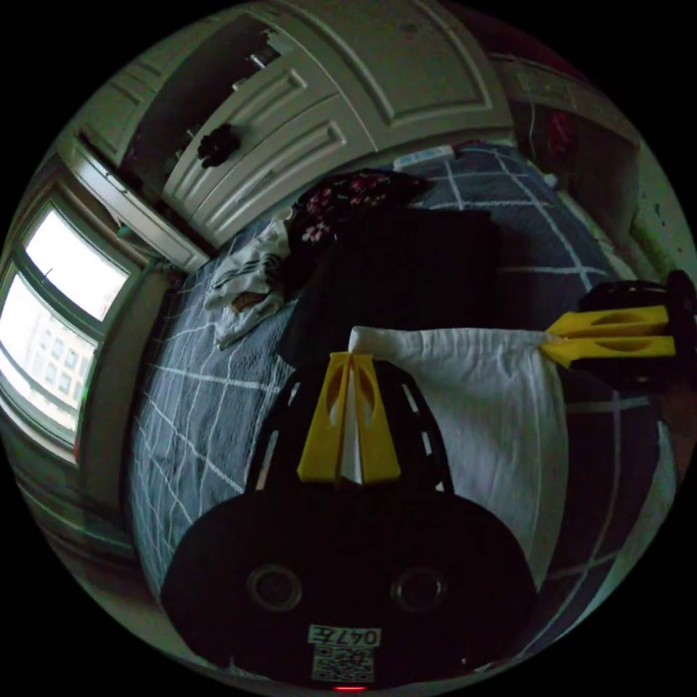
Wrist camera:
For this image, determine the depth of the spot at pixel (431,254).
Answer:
Roughly 25.1 centimeters from the viewpoint.
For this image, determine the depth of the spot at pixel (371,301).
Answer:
Roughly 26.8 centimeters from the viewpoint.
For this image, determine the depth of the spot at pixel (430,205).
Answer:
Roughly 36.7 centimeters from the viewpoint.
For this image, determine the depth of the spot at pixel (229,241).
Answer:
Roughly 93.2 centimeters from the viewpoint.
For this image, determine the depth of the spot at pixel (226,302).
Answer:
Roughly 46.0 centimeters from the viewpoint.
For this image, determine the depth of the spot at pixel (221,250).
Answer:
Roughly 96.9 centimeters from the viewpoint.
